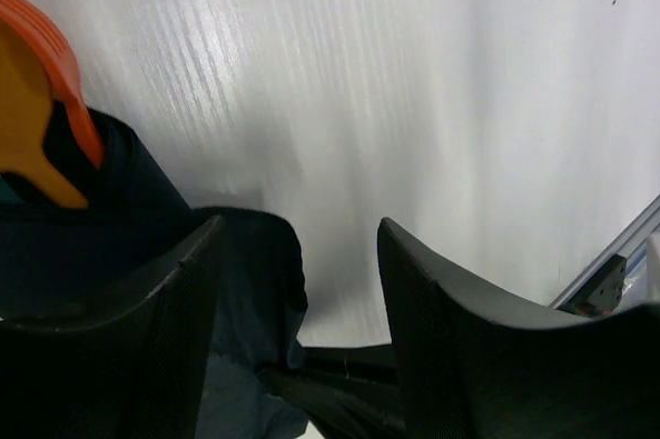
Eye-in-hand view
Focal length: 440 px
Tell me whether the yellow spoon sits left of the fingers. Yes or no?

Yes

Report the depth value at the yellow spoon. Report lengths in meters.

Roughly 0.112 m

